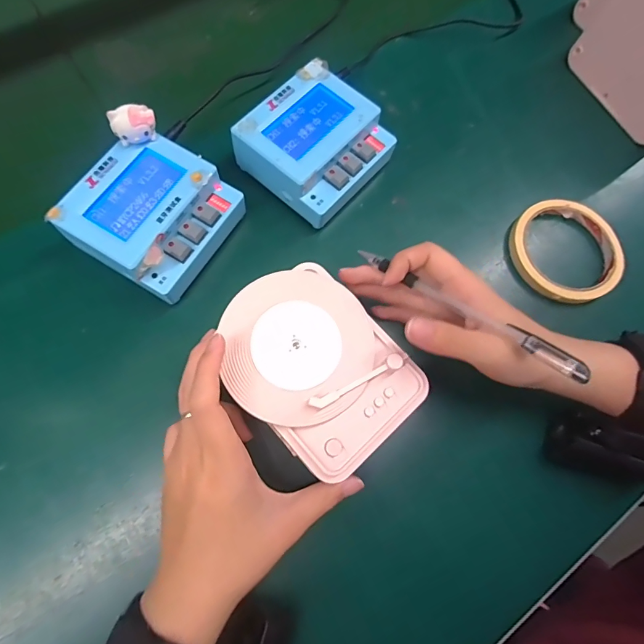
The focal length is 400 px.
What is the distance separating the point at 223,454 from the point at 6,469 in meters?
0.167

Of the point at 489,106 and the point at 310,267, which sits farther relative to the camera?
the point at 489,106

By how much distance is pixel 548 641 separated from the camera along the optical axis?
0.252m

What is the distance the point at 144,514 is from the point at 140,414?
2.66 inches

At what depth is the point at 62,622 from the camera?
247 millimetres

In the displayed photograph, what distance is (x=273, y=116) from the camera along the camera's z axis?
313mm

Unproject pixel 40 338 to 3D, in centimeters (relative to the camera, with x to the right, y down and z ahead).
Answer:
(-21.7, 1.2, 30.4)

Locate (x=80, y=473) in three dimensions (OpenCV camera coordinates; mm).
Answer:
(-166, 103, 272)

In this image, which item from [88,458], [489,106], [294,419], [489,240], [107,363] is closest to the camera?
[294,419]

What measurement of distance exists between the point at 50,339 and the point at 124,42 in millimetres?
308

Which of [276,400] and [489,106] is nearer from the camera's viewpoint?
[276,400]

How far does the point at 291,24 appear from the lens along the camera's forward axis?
417mm

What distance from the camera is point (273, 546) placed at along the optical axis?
229mm

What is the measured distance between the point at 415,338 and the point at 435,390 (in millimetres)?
103

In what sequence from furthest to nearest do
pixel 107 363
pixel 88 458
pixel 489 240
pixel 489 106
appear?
pixel 489 106 → pixel 489 240 → pixel 107 363 → pixel 88 458

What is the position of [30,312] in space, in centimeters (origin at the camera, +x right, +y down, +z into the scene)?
(-22.9, -0.8, 30.8)

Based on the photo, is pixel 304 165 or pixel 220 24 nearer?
pixel 304 165

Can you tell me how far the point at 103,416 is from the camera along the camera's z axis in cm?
29.0

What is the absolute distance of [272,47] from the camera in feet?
1.334

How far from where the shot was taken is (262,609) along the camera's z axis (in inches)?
9.25

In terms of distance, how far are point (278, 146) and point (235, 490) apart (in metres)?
0.245

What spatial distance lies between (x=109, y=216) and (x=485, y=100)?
360 millimetres

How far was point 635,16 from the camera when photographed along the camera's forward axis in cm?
34.8
